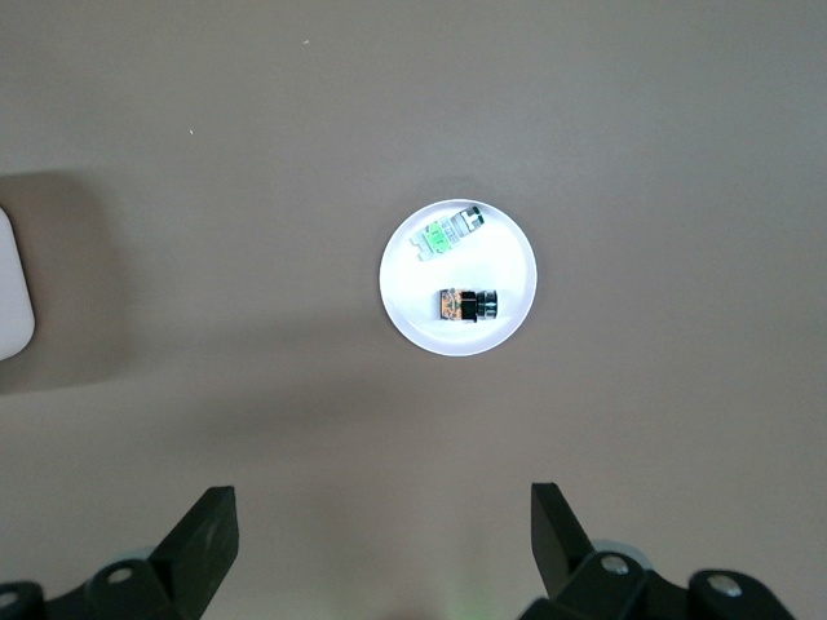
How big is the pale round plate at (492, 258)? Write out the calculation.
True size ≈ 18.4 cm
Edges: (403, 333), (513, 222)
Size in pixels = √((513 - 403)² + (333 - 222)²) = 156 px
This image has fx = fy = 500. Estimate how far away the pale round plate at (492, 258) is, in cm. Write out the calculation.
Distance from the camera = focal length × true size / size in pixels = 500 × 18.4 / 156 = 59.0 cm
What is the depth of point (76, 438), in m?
0.628
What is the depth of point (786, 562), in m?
0.666
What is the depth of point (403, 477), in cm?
64.1
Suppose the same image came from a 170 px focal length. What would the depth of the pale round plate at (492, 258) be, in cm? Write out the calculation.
Distance from the camera = focal length × true size / size in pixels = 170 × 18.4 / 156 = 20.1 cm
